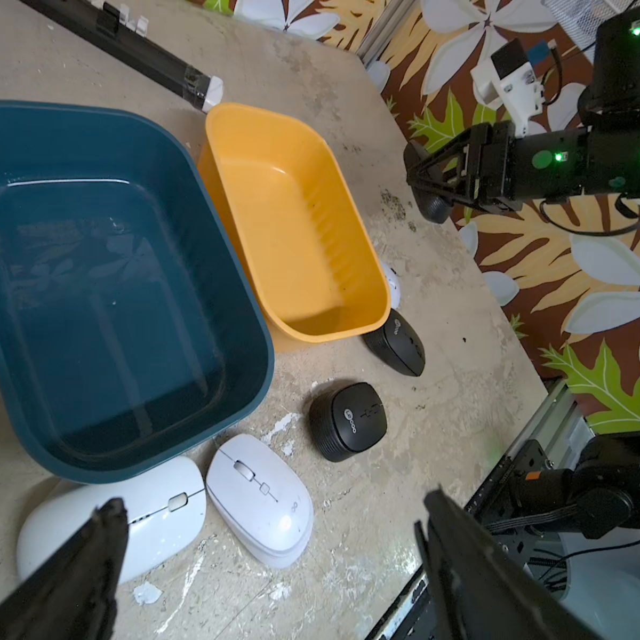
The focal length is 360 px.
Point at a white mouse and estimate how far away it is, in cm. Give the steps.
Location: (256, 492)
Opposite edges: (220, 448), (303, 550)
Size in the image = sqrt((303 - 220)^2 + (550 - 448)^2) = 132 px
True size: about 9.4 cm
Depth = focal length * true size / size in the image = 360 * 9.4 / 132 = 25.6 cm
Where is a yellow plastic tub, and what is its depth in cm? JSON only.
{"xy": [267, 165], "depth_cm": 43.3}
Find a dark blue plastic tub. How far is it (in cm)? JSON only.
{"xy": [125, 332], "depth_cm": 28.2}
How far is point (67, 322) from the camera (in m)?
0.264
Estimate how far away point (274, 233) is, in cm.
40.7
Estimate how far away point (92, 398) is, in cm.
25.3
